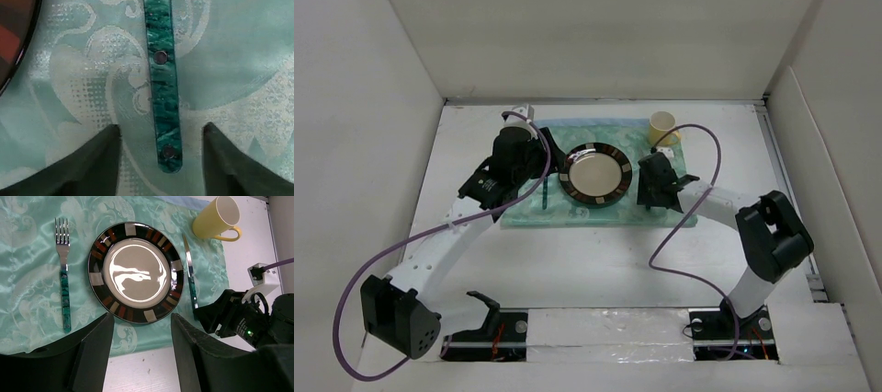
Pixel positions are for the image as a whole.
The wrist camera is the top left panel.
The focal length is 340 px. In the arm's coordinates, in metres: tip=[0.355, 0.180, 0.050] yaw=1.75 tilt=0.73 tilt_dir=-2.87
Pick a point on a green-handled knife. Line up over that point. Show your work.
Green-handled knife: at (157, 42)
Spot straight below the gripper: (163, 125)
Offset right in the image ≈ -0.002 m
Offset up in the image ≈ 0.038 m
Image right, in the arm's axes = (cos(yaw), sin(yaw)) = (cos(1.75), sin(1.75)) = (-0.178, 0.984)
Image up, in the arm's axes = (-sin(yaw), cos(yaw)) = (-0.984, -0.178)
Move = offset right × image right + offset up × image up = -0.002 × (-0.178, 0.984) + 0.038 × (-0.984, -0.178) = (-0.037, -0.009) m
New position = tip + move = (0.355, 0.180) + (-0.037, -0.009) = (0.318, 0.171) m
Distance to move = √((-0.037)² + (-0.009)²) = 0.038 m
Already lined up (within 0.02 m)? 0.038 ≥ 0.02, so no
